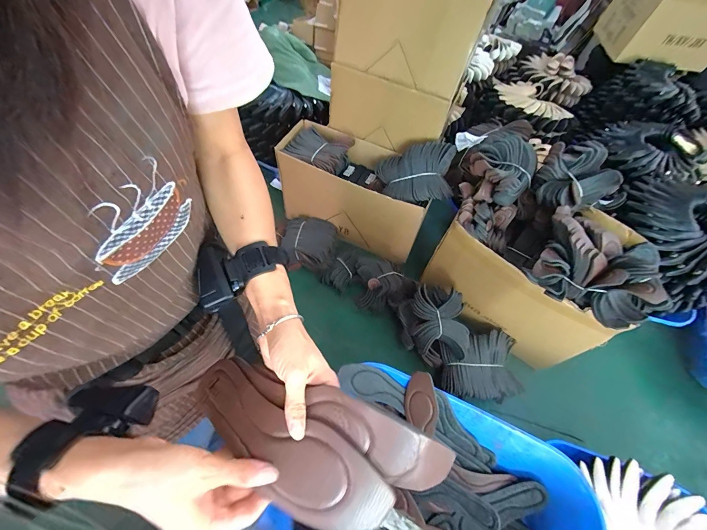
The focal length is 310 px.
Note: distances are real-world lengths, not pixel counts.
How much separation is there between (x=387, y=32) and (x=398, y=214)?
64.7 cm

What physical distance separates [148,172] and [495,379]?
1.262 meters

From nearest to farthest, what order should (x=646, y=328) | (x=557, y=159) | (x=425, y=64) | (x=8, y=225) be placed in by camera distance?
1. (x=8, y=225)
2. (x=557, y=159)
3. (x=425, y=64)
4. (x=646, y=328)

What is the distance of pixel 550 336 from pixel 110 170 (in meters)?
1.311

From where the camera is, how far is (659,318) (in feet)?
4.167

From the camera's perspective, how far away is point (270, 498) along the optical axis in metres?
0.278

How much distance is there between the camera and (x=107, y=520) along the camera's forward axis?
38.14 inches

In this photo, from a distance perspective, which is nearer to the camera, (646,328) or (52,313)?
(52,313)

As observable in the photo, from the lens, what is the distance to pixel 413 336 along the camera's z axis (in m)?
1.175

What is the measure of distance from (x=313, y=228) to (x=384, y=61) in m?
0.743

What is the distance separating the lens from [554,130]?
5.554ft

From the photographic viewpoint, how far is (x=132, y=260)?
9.15 inches

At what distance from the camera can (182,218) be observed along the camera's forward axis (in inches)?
10.17

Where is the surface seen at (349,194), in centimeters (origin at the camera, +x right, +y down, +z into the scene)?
(-1.7, -29.5, 130.8)

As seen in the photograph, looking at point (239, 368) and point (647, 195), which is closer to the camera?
point (239, 368)

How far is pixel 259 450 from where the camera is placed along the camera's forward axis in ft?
0.952

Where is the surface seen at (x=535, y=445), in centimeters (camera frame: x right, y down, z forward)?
(37.7, 37.5, 64.9)

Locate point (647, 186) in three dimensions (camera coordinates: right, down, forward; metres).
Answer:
(1.113, -0.296, 1.185)

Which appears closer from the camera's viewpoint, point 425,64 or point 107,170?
point 107,170

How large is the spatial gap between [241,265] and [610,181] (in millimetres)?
1164

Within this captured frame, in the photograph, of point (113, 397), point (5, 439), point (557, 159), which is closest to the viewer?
point (5, 439)

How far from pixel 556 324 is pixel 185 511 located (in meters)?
1.159

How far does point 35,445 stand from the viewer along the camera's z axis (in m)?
0.227
